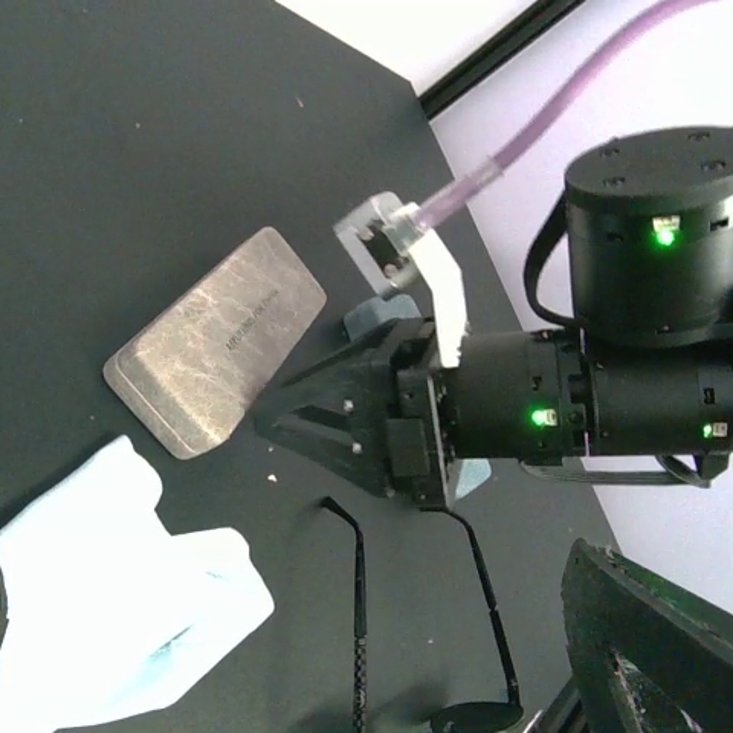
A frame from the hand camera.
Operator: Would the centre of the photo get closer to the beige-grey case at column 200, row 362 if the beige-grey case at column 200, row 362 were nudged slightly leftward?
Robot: No.
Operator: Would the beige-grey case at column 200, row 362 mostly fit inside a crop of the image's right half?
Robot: No.
